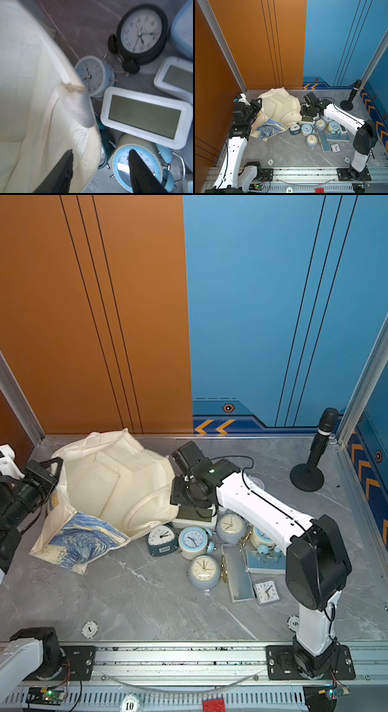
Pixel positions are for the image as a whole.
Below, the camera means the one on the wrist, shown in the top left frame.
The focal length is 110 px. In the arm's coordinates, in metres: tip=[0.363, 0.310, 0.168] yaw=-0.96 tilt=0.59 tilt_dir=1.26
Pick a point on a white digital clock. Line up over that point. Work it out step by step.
White digital clock: pixel (146, 115)
Spot straight below the gripper: (124, 125)
Gap right in the image ~ 0.038 m
Gap up in the image ~ 0.019 m
Image right, in the arm's axes = (cos(yaw), sin(yaw)) = (cos(-0.96), sin(-0.96)) = (0.574, -0.819)
Image up, in the arm's axes = (-sin(yaw), cos(yaw)) = (0.819, 0.574)
Move = gap right * image right + gap up * image up = 0.038 * (0.574, -0.819) + 0.019 * (0.819, 0.574) = (0.037, -0.020) m
Goal = tip + move = (0.363, 0.310) + (0.037, -0.020) = (0.400, 0.290) m
Distance to move = sqrt(0.037**2 + (-0.020)**2) = 0.042 m
Already lined up (within 0.02 m)? 0.042 >= 0.02, so no
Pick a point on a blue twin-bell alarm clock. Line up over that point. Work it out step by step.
Blue twin-bell alarm clock: pixel (120, 160)
Spot straight below the gripper: (124, 125)
Gap right in the image ~ -0.006 m
Gap up in the image ~ -0.061 m
Image right, in the arm's axes = (cos(yaw), sin(yaw)) = (cos(-0.96), sin(-0.96)) = (0.574, -0.819)
Image up, in the arm's axes = (-sin(yaw), cos(yaw)) = (0.819, 0.574)
Move = gap right * image right + gap up * image up = -0.006 * (0.574, -0.819) + (-0.061) * (0.819, 0.574) = (-0.053, -0.030) m
Goal = tip + move = (0.363, 0.310) + (-0.053, -0.030) = (0.310, 0.280) m
Distance to move = sqrt((-0.053)**2 + (-0.030)**2) = 0.061 m
Already lined up (within 0.02 m)? 0.061 >= 0.02, so no
